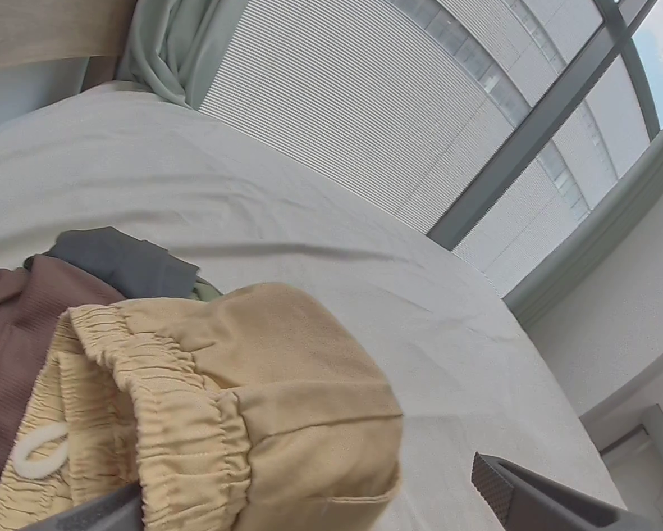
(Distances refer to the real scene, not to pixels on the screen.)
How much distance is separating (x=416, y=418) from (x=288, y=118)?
3.586 ft

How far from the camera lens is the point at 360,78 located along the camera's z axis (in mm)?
1035

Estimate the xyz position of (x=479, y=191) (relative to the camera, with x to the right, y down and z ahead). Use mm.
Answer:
(744, -391, 1381)

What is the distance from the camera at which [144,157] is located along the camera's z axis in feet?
1.55

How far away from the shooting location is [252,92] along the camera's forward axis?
98.8cm

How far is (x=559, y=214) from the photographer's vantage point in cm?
147.4

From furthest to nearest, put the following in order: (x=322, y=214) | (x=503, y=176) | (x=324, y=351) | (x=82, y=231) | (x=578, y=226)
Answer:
(x=578, y=226)
(x=503, y=176)
(x=322, y=214)
(x=82, y=231)
(x=324, y=351)

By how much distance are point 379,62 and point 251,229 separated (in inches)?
37.23

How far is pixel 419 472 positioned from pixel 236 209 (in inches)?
19.49

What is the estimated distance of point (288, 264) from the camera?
0.47 metres

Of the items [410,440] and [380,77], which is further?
[380,77]

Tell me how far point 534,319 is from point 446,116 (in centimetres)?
151.9

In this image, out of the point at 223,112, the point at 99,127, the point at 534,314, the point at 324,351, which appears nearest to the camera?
the point at 324,351

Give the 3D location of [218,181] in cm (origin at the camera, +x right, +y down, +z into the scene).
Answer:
(-22.1, -17.0, 55.3)

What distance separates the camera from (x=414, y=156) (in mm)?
1278

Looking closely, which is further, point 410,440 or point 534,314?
point 534,314

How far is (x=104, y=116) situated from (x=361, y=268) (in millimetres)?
668

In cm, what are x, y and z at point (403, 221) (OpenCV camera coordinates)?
(36.7, -22.9, 147.2)

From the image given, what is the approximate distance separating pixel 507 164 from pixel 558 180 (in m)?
0.39

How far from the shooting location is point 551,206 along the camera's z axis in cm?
144.0

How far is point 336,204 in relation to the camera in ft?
2.96

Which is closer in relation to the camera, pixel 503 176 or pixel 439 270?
pixel 439 270

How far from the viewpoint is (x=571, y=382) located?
1.46 metres
